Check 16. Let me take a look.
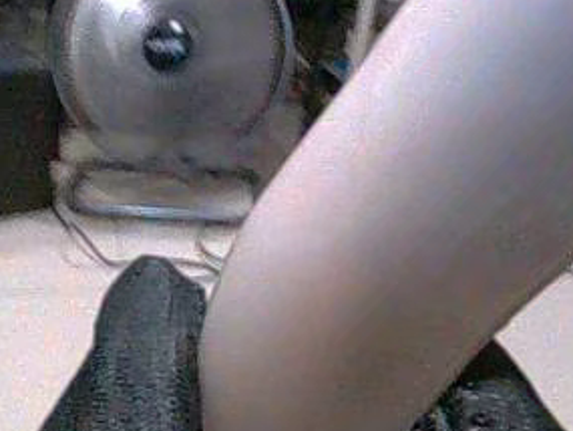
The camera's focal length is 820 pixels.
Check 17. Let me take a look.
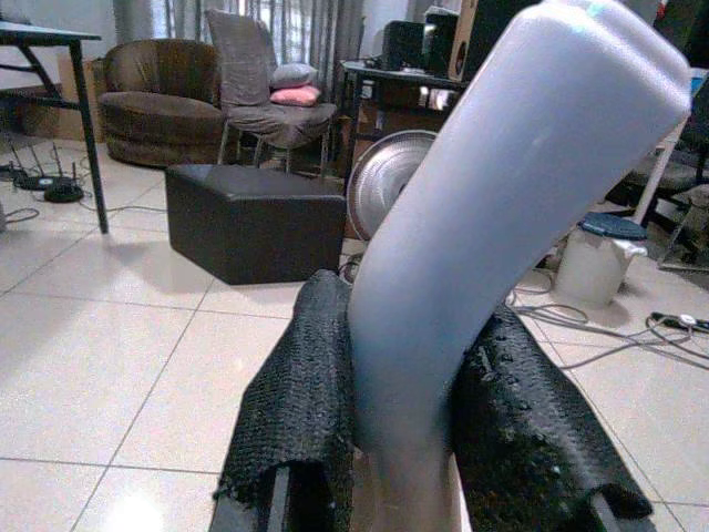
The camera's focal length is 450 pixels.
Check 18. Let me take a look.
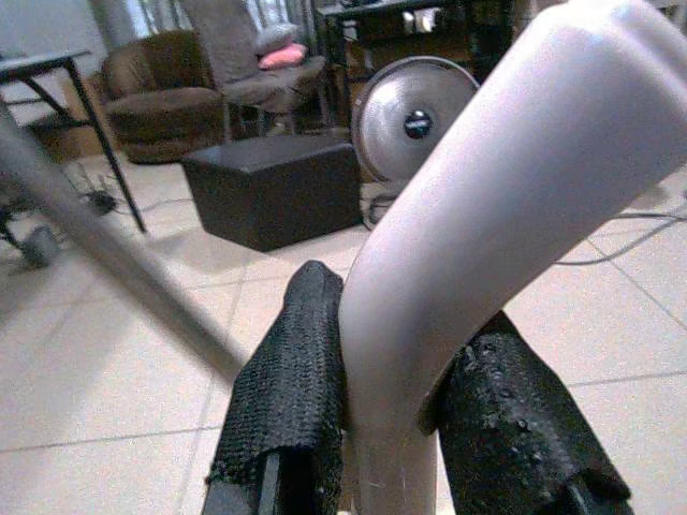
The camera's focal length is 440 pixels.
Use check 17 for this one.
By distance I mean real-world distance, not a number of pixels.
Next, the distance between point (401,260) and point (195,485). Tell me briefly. Estimated: 0.840 metres.
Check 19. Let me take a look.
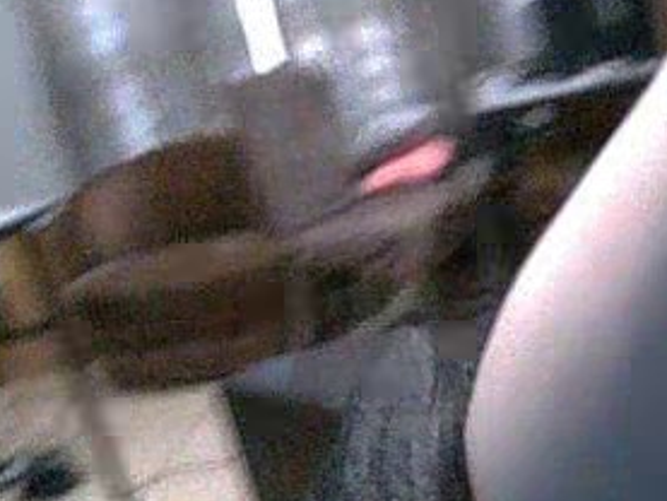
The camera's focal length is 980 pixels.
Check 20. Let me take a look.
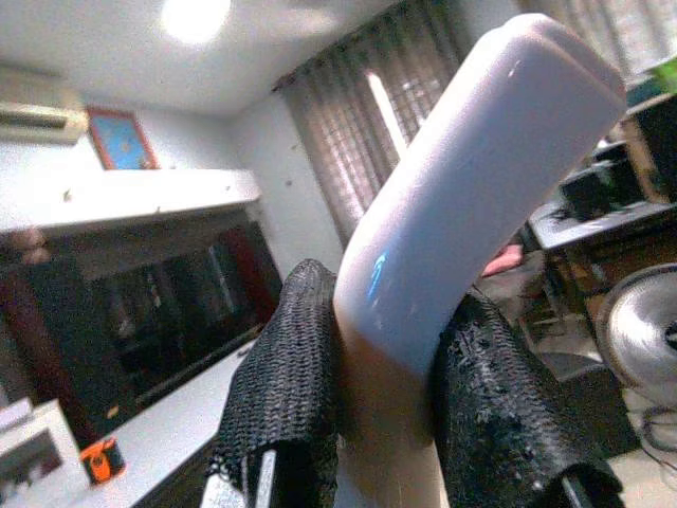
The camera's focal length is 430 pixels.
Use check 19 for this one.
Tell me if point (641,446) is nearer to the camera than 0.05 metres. no
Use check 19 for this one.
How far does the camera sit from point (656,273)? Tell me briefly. Close to 0.063 metres.
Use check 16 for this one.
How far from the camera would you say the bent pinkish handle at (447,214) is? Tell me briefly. Close to 0.062 metres.
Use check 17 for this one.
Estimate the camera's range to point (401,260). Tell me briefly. 0.067 metres from the camera.
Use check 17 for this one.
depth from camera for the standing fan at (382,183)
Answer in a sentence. It's roughly 1.389 metres from the lens.
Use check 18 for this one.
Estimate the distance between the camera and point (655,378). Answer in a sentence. It's 0.811 metres away.
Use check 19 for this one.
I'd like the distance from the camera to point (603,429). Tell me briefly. Approximately 0.065 metres.
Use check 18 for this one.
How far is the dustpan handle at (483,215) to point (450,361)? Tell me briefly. ~0.023 metres
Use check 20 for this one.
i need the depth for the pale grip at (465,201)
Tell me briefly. Approximately 0.067 metres.
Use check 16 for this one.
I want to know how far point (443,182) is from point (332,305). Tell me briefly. Roughly 0.013 metres.
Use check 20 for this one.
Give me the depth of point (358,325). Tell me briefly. 0.071 metres from the camera.
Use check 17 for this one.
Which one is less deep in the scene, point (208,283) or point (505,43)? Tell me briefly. Going with point (505,43).
